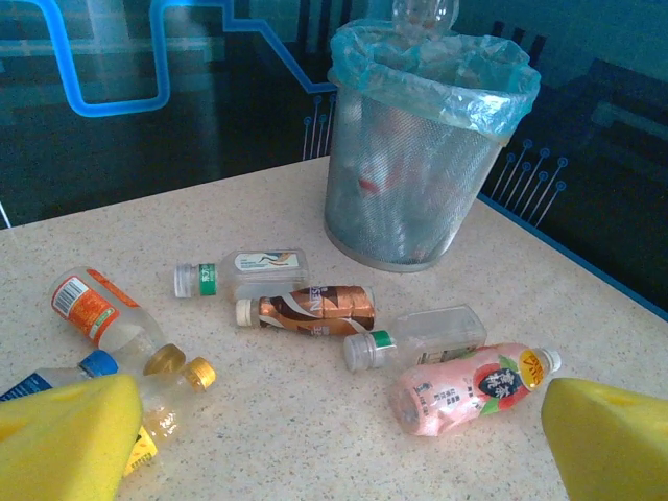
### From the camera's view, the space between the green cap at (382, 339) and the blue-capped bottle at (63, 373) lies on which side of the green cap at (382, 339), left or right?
Left

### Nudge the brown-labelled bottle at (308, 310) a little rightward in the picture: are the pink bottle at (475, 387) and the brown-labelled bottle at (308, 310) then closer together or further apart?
Closer together

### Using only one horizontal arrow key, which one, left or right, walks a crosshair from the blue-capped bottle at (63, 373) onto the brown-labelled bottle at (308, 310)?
Right

